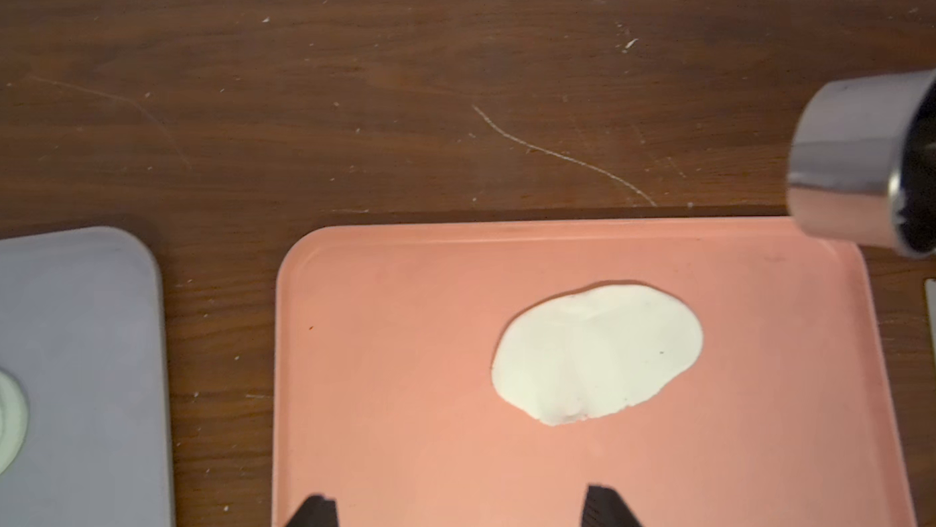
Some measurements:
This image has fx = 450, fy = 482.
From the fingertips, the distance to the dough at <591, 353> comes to 8.4 in.
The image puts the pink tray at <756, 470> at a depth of 11.0 in.
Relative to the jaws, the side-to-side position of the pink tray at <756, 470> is 7.8 in right.
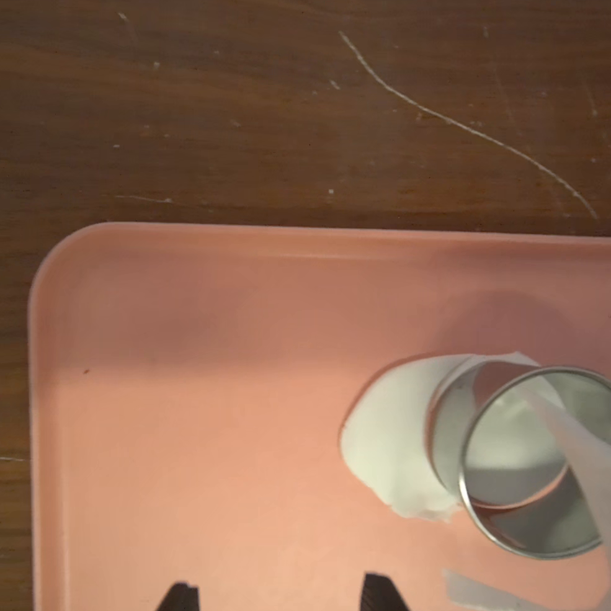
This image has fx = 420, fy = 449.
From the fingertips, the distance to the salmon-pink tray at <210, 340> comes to 4.3 in.
